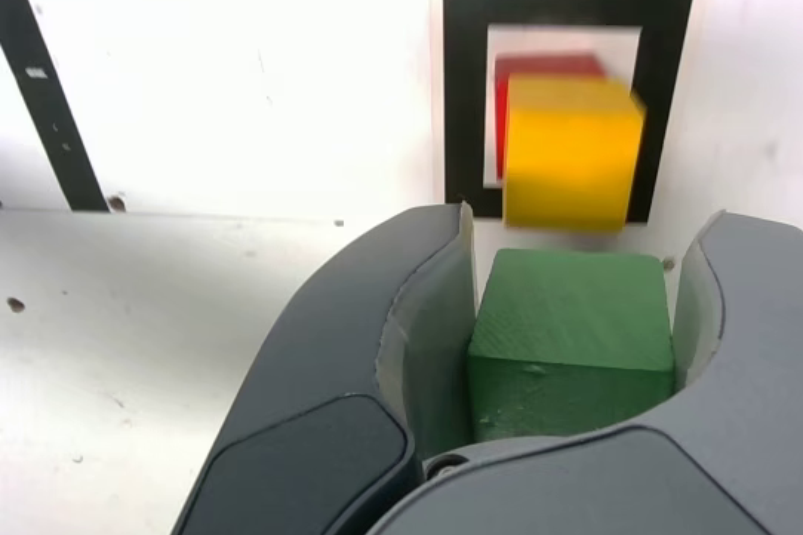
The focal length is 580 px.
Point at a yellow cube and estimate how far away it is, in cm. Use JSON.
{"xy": [574, 128], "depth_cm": 17.3}
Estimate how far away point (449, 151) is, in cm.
26.3
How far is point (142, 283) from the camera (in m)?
0.313
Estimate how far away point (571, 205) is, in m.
0.185
